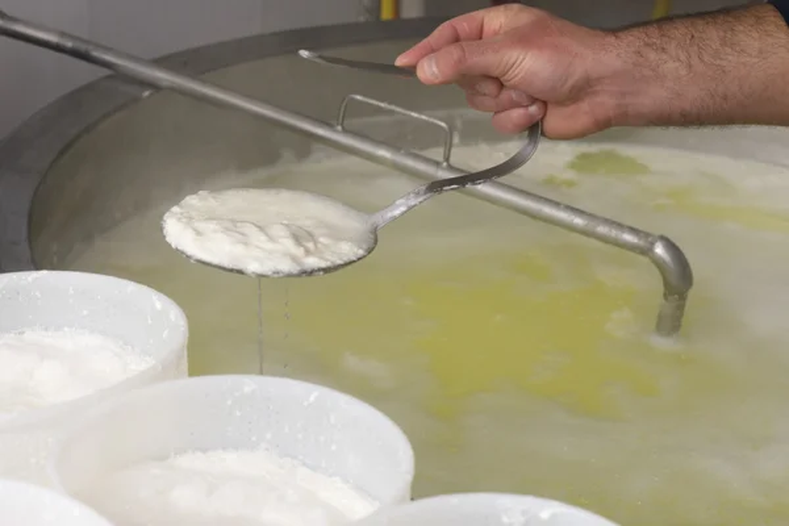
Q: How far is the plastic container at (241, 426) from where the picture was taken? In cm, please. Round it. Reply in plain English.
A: The photo places the plastic container at (241, 426) at a depth of 91 cm.
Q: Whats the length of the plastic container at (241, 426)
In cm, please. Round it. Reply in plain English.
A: In real life, the plastic container at (241, 426) is about 20 cm long.
